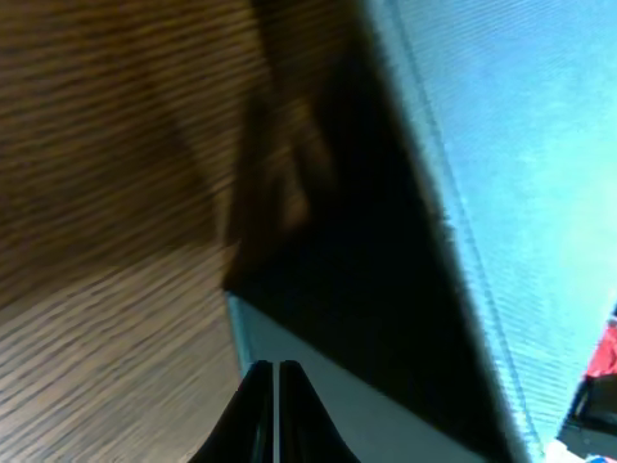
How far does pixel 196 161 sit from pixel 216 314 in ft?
0.157

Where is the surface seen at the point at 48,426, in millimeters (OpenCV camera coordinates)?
(-60, 45, 92)

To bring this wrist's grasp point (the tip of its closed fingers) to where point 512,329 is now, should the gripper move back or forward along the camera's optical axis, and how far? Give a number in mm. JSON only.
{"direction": "back", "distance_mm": 21}

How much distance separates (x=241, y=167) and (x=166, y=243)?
27 mm

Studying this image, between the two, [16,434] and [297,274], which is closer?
[16,434]

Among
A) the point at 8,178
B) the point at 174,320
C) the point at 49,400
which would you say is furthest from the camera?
the point at 174,320

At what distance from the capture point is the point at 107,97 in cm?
7.7

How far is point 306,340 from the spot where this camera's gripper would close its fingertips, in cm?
1.3

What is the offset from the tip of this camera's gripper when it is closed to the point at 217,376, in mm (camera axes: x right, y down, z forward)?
(-22, 13, 38)

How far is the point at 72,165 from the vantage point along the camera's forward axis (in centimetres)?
7.6

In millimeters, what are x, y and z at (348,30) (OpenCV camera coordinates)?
(11, -58, 122)

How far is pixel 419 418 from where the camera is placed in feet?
0.268

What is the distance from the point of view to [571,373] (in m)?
0.082

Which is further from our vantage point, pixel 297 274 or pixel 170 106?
pixel 297 274

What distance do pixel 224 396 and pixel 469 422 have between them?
0.088 metres

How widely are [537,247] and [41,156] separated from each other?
3.65 inches

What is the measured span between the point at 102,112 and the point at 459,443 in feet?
0.294

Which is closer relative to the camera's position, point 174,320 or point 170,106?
point 170,106

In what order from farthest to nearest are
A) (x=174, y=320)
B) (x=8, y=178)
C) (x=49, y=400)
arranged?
(x=174, y=320)
(x=49, y=400)
(x=8, y=178)

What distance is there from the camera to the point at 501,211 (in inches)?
2.98

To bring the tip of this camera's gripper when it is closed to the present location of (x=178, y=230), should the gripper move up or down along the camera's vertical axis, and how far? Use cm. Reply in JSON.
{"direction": "up", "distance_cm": 3.4}

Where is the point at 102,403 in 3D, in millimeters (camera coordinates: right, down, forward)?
(-52, 43, 101)

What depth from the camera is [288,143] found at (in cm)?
11.9

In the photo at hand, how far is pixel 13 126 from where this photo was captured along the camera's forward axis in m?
0.067

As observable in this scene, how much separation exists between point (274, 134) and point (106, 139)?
0.154 feet

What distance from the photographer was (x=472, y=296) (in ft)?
0.228

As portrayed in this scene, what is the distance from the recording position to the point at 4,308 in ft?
0.248
